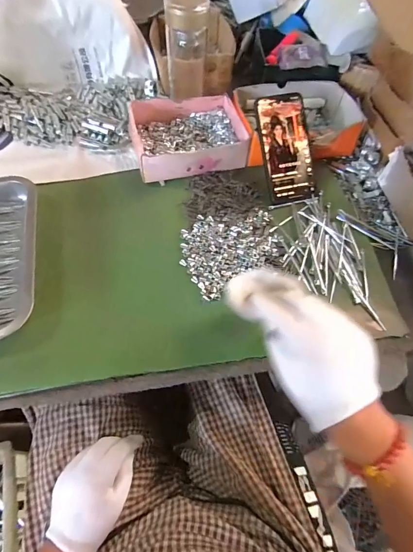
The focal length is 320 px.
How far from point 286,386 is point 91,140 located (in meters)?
0.511

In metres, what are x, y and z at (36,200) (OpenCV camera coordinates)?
(-0.242, -0.107, 0.452)

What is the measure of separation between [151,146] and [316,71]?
1.071ft

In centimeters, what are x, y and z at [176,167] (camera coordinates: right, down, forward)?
(-4.7, -17.0, 50.0)

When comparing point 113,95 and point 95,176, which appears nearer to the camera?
point 95,176

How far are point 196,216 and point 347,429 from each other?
33.0 centimetres

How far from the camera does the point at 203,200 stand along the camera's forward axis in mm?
489

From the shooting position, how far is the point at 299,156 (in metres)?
0.488

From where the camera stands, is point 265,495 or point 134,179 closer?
point 265,495

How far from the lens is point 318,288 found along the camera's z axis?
42.1 centimetres

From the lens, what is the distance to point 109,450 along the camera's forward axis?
0.385m

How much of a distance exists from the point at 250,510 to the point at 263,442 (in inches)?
3.04

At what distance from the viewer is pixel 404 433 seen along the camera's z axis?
57.0 cm

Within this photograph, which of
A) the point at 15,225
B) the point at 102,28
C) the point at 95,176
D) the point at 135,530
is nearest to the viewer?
the point at 135,530

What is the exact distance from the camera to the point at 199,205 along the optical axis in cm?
48.5

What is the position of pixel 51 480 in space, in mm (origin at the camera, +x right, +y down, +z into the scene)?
(-199, 262, 409)

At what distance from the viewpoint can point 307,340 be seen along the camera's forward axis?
275mm

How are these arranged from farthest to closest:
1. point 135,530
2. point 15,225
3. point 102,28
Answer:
point 102,28
point 15,225
point 135,530

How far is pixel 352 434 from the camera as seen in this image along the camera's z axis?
0.272m

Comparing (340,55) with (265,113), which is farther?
(340,55)

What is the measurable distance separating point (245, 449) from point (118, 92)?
66.0 cm

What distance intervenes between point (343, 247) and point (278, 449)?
0.942ft

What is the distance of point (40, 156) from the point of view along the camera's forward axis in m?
0.548
